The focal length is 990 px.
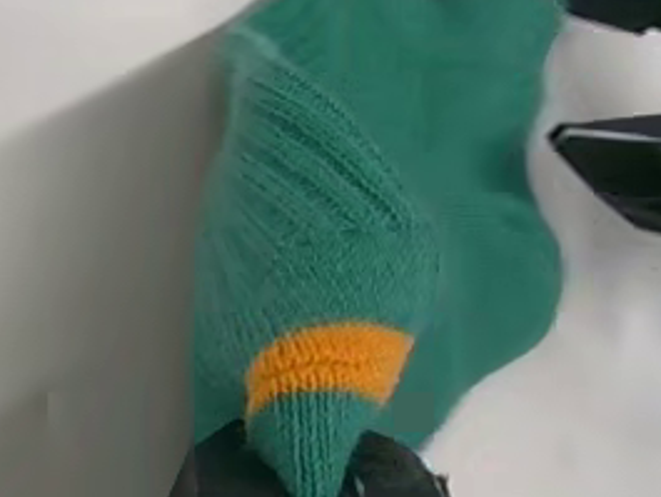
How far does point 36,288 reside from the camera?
0.381 feet

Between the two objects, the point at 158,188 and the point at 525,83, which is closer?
the point at 158,188

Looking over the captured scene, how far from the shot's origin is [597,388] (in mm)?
239

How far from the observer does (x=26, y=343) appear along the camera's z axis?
0.368ft

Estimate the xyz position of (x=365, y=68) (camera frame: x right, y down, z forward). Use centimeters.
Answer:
(0.6, -3.3, 18.8)

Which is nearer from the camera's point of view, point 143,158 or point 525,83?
point 143,158

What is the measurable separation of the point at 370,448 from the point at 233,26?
0.105 m

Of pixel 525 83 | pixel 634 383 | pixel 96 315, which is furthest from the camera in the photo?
pixel 634 383

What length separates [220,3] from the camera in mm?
173

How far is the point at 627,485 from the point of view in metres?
0.234

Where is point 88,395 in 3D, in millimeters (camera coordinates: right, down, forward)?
(-29, 18, 116)

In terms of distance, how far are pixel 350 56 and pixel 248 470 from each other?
12.1 cm

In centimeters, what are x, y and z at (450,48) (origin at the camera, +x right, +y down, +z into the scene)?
(2.3, -3.9, 20.6)

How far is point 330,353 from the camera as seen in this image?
86 millimetres

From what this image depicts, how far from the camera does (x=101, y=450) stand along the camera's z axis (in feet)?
0.377

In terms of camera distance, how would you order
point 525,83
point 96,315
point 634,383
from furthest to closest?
point 634,383 → point 525,83 → point 96,315

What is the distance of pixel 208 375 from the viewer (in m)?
0.099

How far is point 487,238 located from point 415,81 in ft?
0.109

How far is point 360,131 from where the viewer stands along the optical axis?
112mm

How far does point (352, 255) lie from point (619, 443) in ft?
0.531

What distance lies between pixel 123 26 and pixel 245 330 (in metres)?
0.072

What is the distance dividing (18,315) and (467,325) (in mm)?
93
